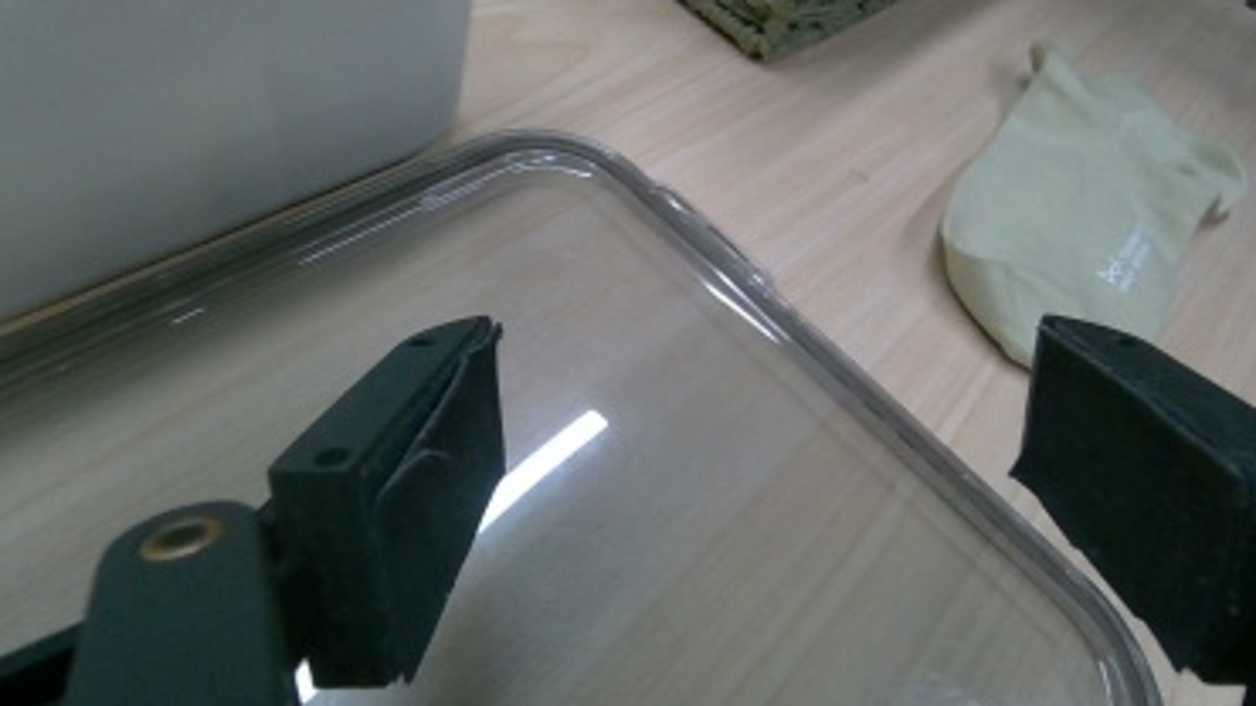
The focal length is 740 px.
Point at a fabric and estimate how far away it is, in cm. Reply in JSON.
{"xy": [1091, 191], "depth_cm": 26.2}
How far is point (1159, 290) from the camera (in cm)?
24.0
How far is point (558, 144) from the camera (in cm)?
19.7
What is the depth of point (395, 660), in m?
0.07
